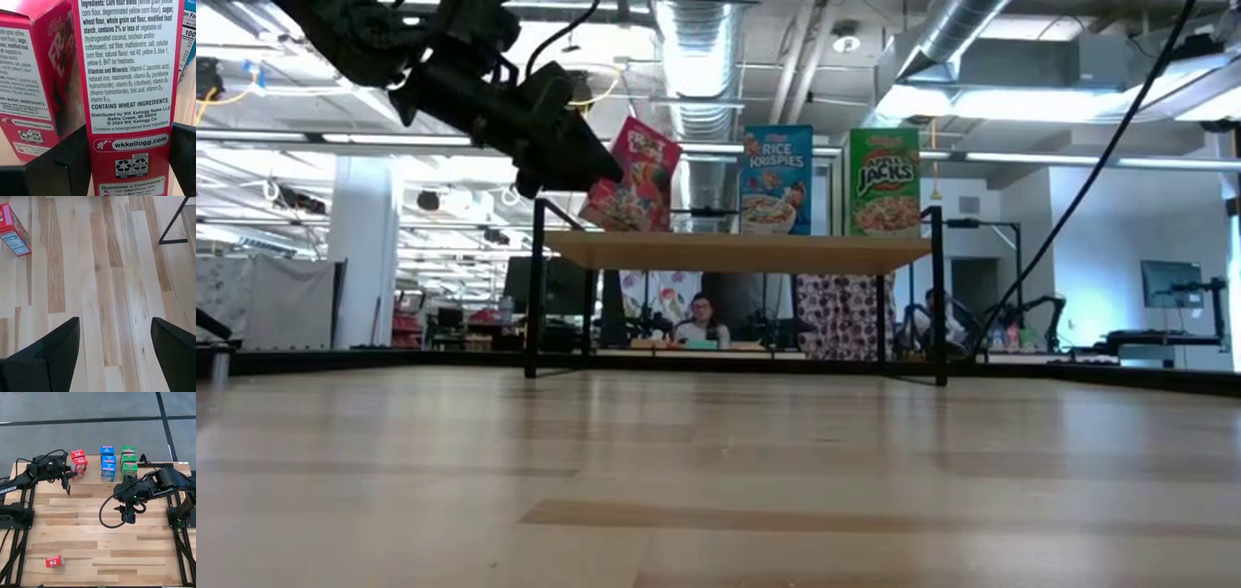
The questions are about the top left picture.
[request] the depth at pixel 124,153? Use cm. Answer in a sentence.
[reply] The distance from the camera to pixel 124,153 is 8.6 centimetres.
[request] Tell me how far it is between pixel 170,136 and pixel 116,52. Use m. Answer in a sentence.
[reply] As the crow flies, pixel 170,136 to pixel 116,52 is 0.048 metres.
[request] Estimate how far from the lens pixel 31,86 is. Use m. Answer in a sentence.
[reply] Seen from the camera, pixel 31,86 lies at a depth of 0.094 metres.
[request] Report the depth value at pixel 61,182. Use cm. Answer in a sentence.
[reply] The estimated depth of pixel 61,182 from the camera is 5.5 centimetres.
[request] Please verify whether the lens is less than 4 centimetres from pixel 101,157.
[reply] no
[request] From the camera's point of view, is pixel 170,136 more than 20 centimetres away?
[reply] no
